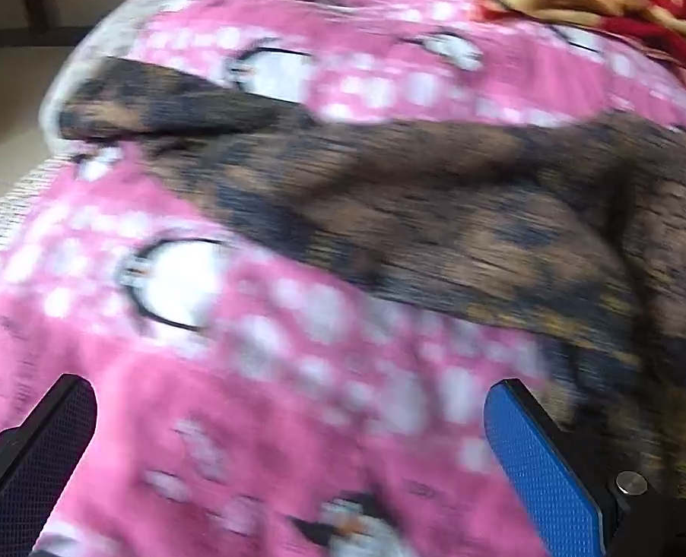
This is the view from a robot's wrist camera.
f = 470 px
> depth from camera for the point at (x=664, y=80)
I'd say 11 inches.
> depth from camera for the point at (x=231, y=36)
I'd say 10 inches.
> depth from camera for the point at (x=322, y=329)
I'd say 7 inches.
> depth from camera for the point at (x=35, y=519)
I'd say 3 inches.
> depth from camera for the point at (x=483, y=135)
I'd say 7 inches.
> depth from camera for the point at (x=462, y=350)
I'd say 7 inches.
